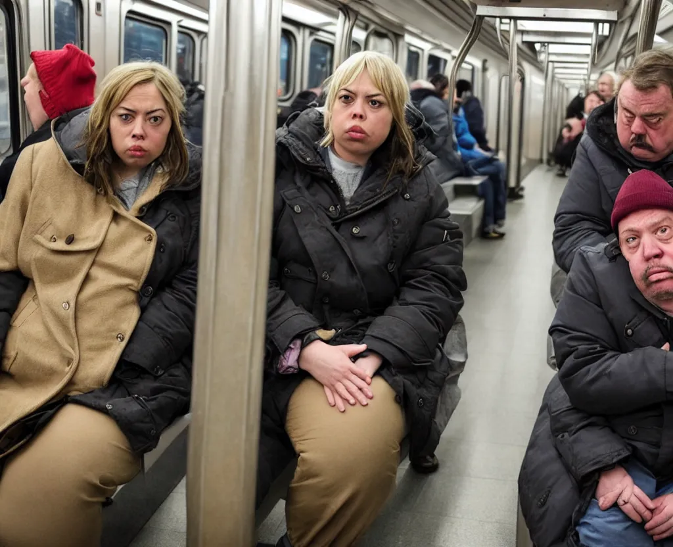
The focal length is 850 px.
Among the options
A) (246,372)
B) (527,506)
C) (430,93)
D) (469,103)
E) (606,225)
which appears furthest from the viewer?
(469,103)

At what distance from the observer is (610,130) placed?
2.49 meters

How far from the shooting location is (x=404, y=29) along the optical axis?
7977 mm

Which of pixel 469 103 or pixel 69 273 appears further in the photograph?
pixel 469 103

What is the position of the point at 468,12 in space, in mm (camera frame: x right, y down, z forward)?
(812, -1605, 5207)

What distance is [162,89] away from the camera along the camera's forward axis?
7.29 ft

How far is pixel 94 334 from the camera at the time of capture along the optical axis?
213cm

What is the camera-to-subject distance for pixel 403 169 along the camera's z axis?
237 centimetres

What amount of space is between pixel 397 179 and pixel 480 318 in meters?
2.86

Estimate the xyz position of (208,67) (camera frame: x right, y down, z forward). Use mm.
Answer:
(-202, -325, 1332)

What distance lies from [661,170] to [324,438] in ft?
3.99

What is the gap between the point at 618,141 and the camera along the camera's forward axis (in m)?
2.46

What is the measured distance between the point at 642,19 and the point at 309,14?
466 centimetres

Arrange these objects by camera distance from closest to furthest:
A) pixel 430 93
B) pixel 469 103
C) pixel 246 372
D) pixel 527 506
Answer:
pixel 246 372 → pixel 527 506 → pixel 430 93 → pixel 469 103

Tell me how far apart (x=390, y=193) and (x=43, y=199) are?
35.9 inches

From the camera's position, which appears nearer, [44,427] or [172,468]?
[44,427]

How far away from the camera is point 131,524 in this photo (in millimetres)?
2465

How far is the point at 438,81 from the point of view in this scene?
8109 millimetres

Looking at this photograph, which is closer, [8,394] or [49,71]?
[8,394]

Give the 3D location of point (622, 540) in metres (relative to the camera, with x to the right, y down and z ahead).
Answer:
(0.61, 0.57, 1.79)

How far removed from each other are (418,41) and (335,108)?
674 cm

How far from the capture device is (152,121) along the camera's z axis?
87.7 inches

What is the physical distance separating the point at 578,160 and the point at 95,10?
3.02 meters
